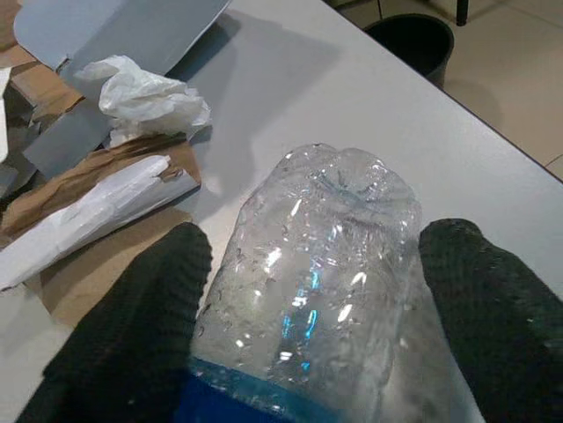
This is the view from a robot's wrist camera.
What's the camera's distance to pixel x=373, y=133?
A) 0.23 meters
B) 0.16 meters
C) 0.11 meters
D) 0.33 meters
B
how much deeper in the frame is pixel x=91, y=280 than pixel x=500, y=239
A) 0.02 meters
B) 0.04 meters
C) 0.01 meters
B
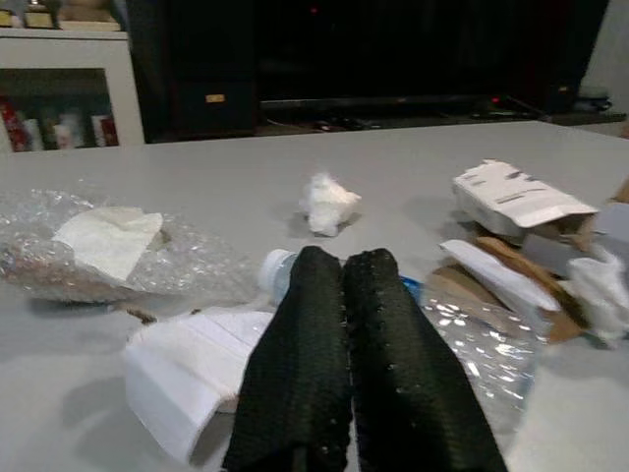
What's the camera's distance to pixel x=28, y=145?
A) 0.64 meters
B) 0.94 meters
B
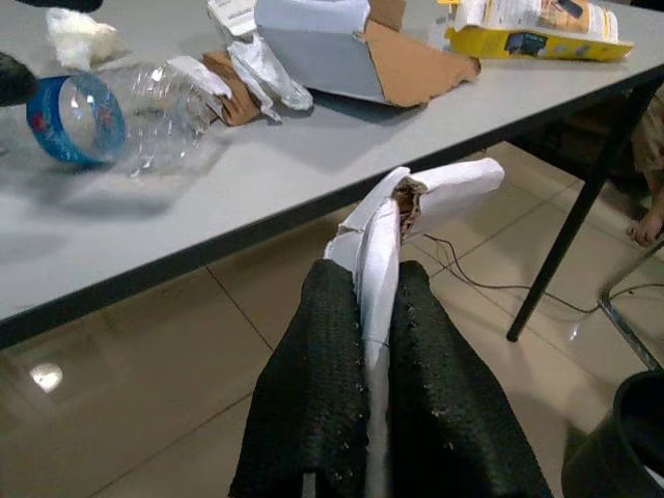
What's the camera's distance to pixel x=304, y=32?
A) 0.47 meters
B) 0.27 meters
B
